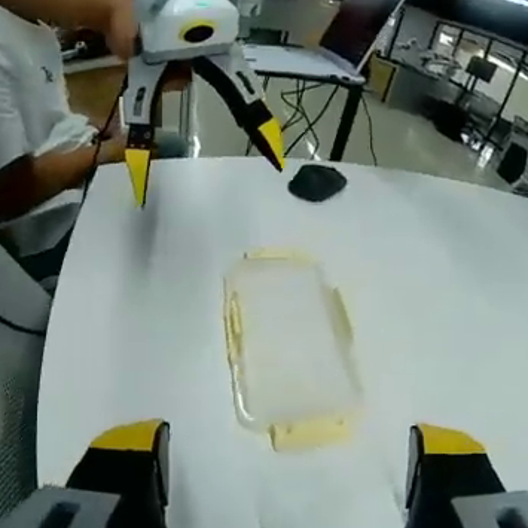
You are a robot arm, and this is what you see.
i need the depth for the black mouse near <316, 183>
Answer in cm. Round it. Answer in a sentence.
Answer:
Looking through the camera, the black mouse near <316, 183> is about 44 centimeters away.
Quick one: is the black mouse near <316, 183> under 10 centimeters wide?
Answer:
Yes
